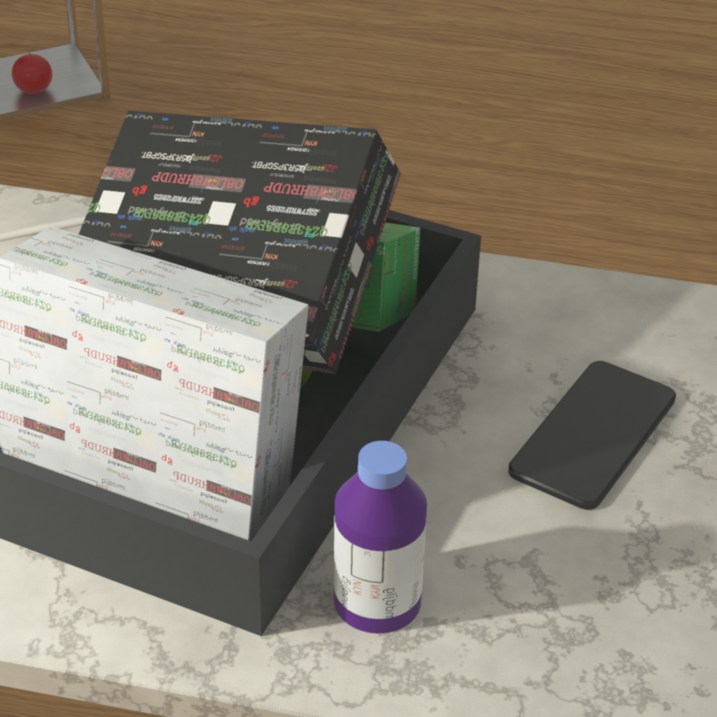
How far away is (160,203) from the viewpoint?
1226 millimetres

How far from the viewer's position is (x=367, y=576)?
1.07 metres

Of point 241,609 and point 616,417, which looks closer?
point 241,609

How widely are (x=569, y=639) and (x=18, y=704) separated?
98.2 centimetres

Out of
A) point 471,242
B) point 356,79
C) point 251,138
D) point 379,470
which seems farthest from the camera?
point 356,79

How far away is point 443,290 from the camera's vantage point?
4.162 ft

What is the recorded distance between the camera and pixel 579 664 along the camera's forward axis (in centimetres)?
109.3

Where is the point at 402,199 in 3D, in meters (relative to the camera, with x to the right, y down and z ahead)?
(0.070, -0.252, 2.680)

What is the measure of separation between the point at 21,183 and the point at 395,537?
1.78 metres

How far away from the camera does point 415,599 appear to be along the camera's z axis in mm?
1107

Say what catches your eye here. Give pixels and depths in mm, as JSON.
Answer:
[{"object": "bottle", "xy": [379, 542], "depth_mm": 1054}]

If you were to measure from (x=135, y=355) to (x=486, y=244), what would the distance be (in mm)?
1539

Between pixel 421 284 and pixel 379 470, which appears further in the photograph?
pixel 421 284

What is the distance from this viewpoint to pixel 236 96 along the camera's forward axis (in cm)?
290.6

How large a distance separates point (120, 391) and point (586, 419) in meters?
0.36

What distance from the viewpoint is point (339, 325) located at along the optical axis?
46.31 inches

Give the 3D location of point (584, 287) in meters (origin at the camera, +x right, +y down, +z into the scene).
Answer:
(0.187, -0.058, 1.396)

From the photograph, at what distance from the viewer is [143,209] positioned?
4.034 ft
